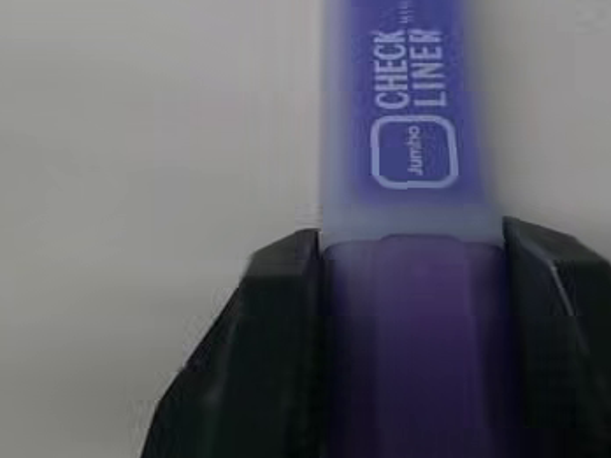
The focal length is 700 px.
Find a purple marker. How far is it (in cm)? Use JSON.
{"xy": [424, 437], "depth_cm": 7.5}
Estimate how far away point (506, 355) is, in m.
0.08
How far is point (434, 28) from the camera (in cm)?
10.4
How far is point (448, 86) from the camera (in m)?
0.10
